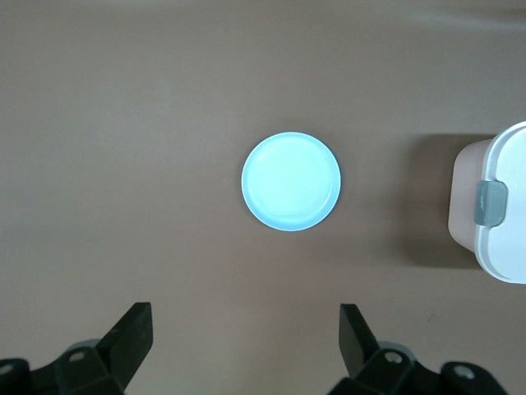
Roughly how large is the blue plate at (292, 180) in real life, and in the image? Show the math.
Actual span ≈ 18.6 cm
Edge pixels: (256, 217), (326, 146)
Apparent span = √((326 - 256)² + (217 - 146)²) = 100 px
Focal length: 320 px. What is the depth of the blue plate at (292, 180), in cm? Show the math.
Distance = focal length × actual span / apparent span = 320 × 18.6 / 100 = 59.5 cm
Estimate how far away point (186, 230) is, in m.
0.635
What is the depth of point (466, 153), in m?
0.550
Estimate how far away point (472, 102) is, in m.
0.582
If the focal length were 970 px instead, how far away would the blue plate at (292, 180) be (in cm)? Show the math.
Distance = focal length × actual span / apparent span = 970 × 18.6 / 100 = 180.4 cm
